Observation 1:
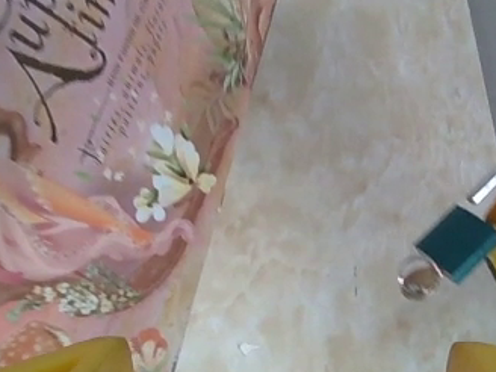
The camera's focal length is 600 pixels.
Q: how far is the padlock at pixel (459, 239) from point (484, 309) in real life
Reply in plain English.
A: They're about 39.6 cm apart.
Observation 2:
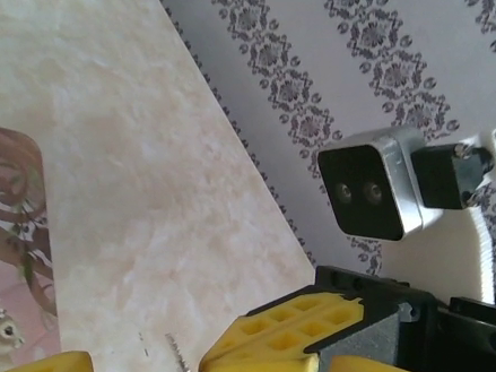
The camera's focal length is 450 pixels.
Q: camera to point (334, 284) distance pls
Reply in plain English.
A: Roughly 21.2 cm.
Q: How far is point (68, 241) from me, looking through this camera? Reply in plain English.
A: I'd say 35.1 cm.
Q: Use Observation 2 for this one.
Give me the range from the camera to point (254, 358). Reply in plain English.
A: 14.5 cm, roughly.
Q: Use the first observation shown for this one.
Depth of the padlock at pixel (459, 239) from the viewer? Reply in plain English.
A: Approximately 22.2 cm.
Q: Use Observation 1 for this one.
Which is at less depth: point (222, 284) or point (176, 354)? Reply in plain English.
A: Point (176, 354) is nearer the lens.
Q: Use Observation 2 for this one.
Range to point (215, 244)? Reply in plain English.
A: Estimated at 49.4 cm.
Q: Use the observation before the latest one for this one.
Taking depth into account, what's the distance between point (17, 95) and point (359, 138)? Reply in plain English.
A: That's roughly 31.9 cm.
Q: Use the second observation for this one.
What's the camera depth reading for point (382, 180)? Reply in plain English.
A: Approximately 17.2 cm.
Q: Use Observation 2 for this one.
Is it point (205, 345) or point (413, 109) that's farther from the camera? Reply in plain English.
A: Point (413, 109) lies farther out.
